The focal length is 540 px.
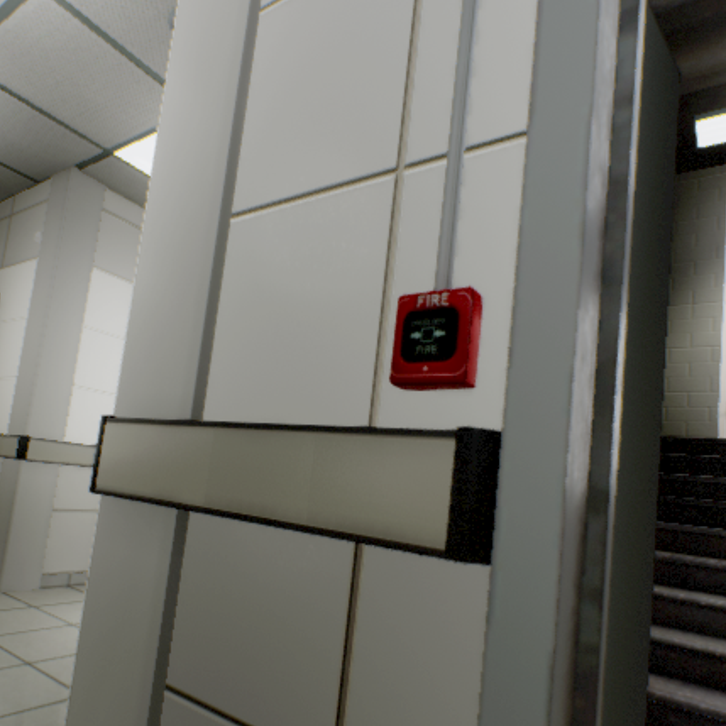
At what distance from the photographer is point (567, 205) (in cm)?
79

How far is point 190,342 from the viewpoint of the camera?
1168mm

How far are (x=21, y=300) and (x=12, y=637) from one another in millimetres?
2783

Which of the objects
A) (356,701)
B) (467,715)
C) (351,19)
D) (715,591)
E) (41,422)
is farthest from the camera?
(41,422)

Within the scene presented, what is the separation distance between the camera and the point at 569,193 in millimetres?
796

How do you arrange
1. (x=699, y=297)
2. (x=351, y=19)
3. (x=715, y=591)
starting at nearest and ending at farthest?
(x=351, y=19)
(x=715, y=591)
(x=699, y=297)

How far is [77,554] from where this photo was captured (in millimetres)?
4153

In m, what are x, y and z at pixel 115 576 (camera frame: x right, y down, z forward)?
(-0.55, 0.47, 1.12)

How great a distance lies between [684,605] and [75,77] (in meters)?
4.52

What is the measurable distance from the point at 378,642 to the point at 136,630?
0.57 meters

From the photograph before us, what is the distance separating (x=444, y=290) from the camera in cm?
84

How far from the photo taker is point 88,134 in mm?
3953

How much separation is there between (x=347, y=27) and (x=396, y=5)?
0.37 ft

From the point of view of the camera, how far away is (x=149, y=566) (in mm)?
1070

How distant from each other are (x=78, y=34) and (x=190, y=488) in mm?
3109

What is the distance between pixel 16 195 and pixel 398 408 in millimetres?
5402

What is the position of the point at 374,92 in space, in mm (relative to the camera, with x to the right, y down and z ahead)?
(18, -495, 1086)

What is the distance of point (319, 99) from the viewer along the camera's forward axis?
1.17 meters

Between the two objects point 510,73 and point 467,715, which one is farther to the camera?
point 510,73

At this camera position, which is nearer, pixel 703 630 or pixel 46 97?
pixel 703 630

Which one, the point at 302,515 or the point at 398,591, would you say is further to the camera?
the point at 302,515

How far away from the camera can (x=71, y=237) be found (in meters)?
4.33

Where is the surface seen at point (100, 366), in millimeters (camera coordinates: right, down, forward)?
(-2211, 48, 4472)
